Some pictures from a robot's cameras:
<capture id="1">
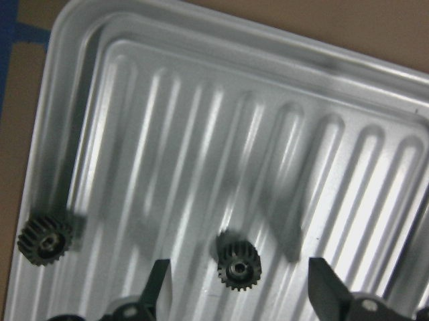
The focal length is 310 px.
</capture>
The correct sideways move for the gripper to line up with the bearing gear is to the left.
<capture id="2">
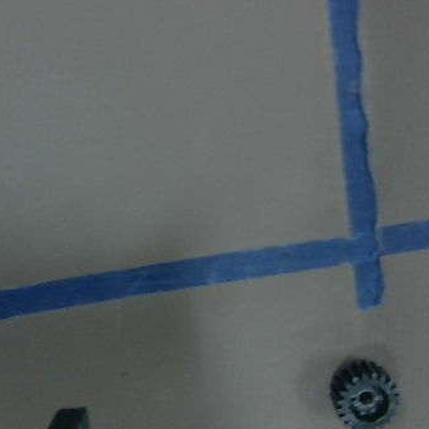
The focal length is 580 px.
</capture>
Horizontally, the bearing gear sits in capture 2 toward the right.
